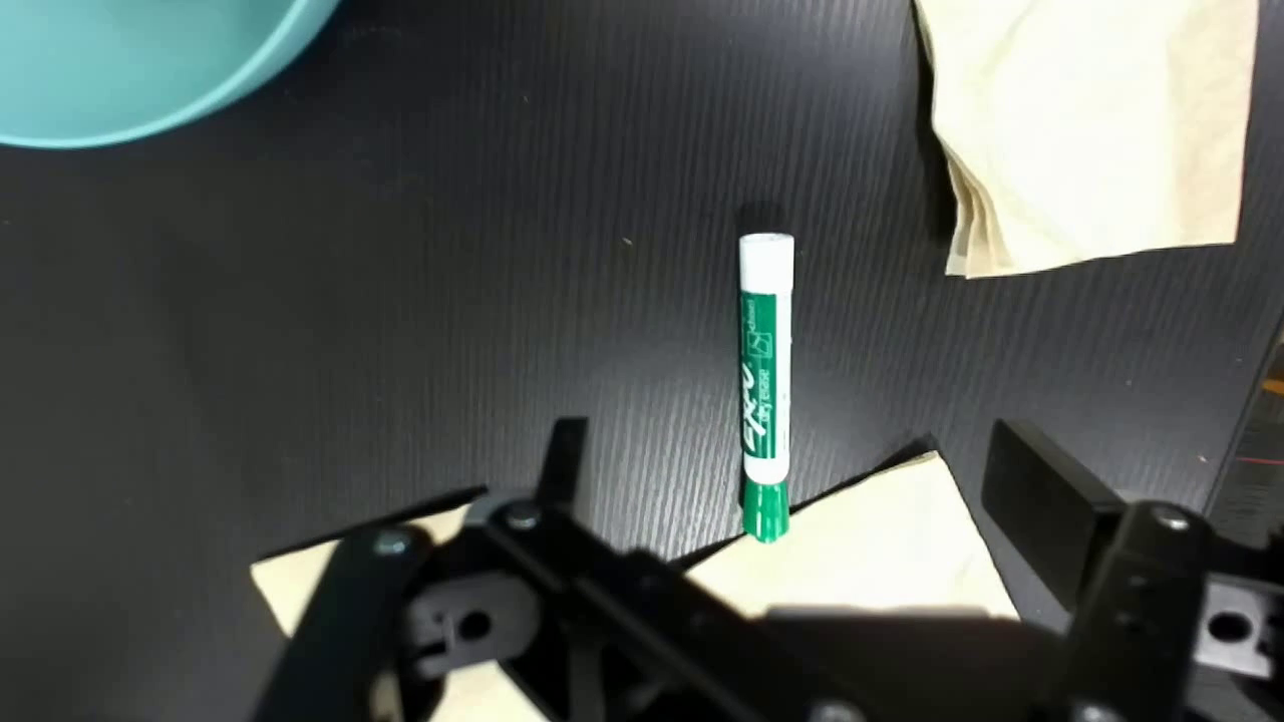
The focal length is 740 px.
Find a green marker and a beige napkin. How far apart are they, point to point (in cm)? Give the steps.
Green marker: pixel (764, 247), depth ≈ 24.8 cm
Beige napkin: pixel (1089, 101), depth ≈ 24.7 cm
Difference across the image ≈ 11.9 cm
Depth difference = 24.8 - 24.7 = 0.1 cm
Straight-line distance = √(difference across the image² + depth difference²) = √(11.9² + 0.1²) = 11.9 cm
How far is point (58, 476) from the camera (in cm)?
28.8
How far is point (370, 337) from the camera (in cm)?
27.1
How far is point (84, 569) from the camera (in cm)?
30.2
